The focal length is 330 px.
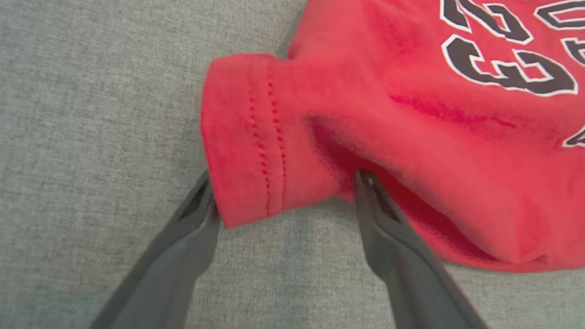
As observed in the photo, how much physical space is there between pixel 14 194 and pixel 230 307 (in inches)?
2.95

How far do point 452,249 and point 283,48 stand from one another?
115 mm

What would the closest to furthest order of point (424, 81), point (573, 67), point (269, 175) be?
point (269, 175) → point (424, 81) → point (573, 67)

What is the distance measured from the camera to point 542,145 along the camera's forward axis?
183 millimetres

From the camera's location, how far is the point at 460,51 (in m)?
0.17

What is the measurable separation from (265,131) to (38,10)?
97 mm

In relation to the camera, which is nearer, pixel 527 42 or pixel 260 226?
pixel 260 226

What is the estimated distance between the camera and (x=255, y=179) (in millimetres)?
87

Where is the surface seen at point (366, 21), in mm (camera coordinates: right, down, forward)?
(30, -59, 133)

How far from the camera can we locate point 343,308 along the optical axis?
0.12 m

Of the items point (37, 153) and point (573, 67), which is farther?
point (573, 67)

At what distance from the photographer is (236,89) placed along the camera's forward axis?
8.3 cm

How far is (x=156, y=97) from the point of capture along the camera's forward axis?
0.11m

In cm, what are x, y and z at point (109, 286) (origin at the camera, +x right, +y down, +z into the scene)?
(-5.5, 3.7, 9.5)

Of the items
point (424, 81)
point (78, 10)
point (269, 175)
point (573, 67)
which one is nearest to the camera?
point (269, 175)

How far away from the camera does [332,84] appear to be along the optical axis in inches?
3.59

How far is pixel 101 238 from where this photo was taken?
9.7 centimetres

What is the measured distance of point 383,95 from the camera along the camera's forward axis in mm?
131

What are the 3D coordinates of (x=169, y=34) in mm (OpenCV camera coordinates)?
(-48, -51, 124)

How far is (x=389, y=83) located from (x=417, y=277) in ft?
0.31

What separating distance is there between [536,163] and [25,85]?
0.24m

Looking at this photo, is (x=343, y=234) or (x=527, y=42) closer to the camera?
(x=343, y=234)
